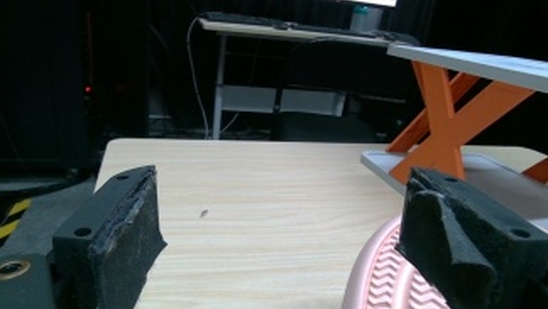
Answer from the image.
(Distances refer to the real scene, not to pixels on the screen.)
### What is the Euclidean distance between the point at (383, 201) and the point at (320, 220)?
4.2 inches.

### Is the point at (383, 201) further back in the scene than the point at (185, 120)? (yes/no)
No.

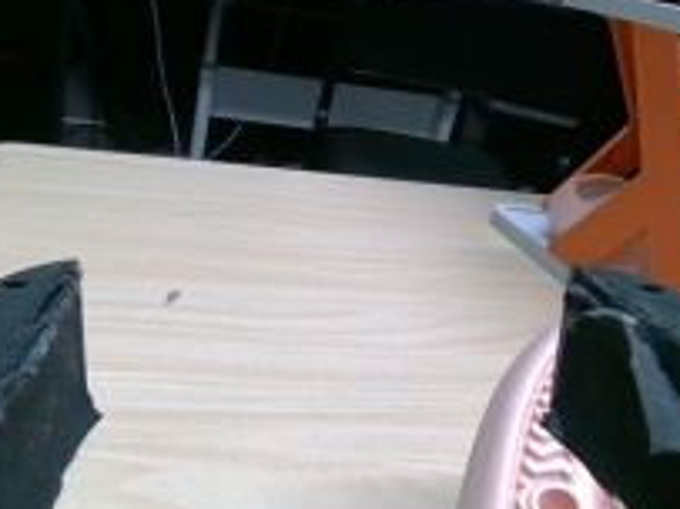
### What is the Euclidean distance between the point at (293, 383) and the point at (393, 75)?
39.2 inches.

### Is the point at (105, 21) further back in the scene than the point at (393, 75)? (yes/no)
Yes.

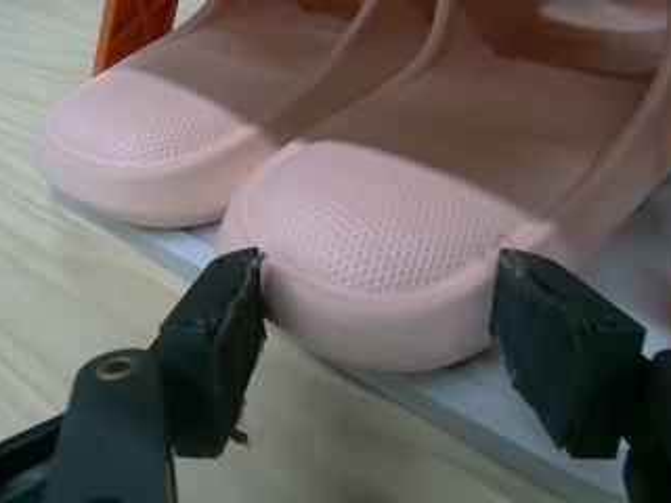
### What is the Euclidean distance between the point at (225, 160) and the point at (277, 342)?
2.3 inches.

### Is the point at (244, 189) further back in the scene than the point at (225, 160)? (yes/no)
No.

